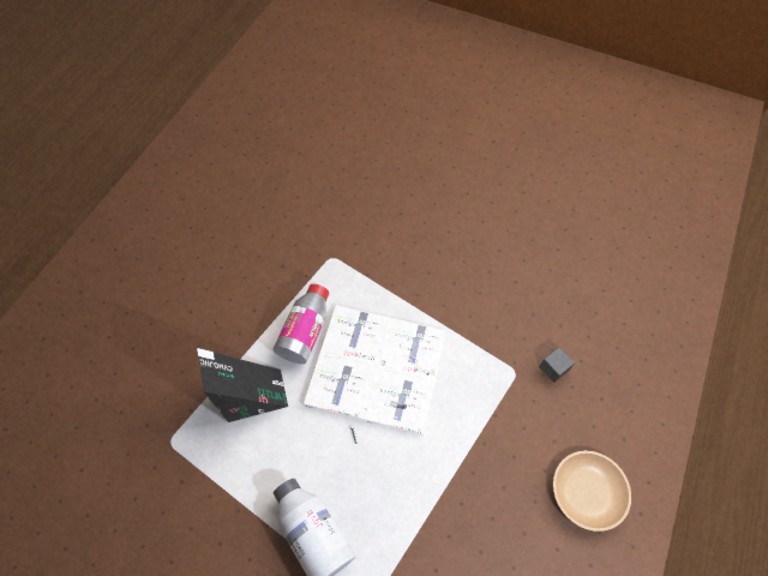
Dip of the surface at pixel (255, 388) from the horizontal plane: 57°
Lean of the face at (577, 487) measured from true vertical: 90°
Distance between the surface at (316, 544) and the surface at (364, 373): 219 millimeters
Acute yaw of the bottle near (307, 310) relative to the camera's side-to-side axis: 71°
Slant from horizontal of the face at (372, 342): 0°
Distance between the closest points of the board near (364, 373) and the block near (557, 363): 130 millimeters
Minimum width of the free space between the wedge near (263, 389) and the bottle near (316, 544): 96 millimeters
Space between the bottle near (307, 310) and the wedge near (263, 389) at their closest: 15 millimeters
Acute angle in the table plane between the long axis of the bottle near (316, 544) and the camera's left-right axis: 55°
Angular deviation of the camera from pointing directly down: 29°
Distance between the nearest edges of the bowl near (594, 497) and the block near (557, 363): 94 millimeters
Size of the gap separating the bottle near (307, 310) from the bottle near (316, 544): 148 millimeters
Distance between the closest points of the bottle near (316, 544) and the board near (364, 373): 94 millimeters
